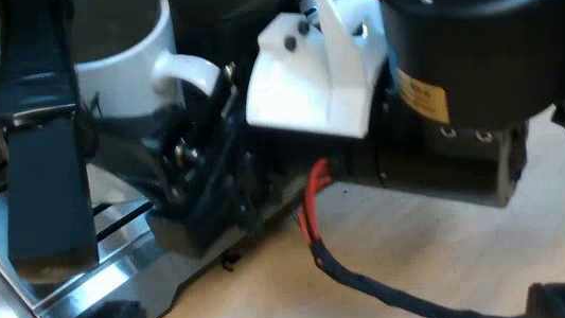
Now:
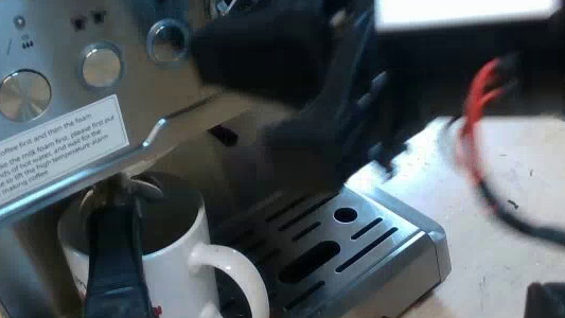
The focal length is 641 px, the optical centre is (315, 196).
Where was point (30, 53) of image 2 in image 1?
out of view
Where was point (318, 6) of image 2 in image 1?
out of view
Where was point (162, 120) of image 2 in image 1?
out of view
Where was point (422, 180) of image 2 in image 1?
hidden
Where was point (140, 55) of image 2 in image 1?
out of view
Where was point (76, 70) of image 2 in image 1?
out of view
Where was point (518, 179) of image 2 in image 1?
hidden
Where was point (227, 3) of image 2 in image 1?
out of view
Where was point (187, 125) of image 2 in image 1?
out of view
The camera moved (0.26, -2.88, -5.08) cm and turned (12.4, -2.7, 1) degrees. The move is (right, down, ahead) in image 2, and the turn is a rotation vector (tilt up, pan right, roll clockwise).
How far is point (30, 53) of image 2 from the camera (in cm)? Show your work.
Same point in image 1: out of view, so can't triangulate
Depth by eye: about 22.3 cm
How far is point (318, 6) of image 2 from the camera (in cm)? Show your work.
Same point in image 1: out of view, so can't triangulate
Depth by eye: about 21.0 cm
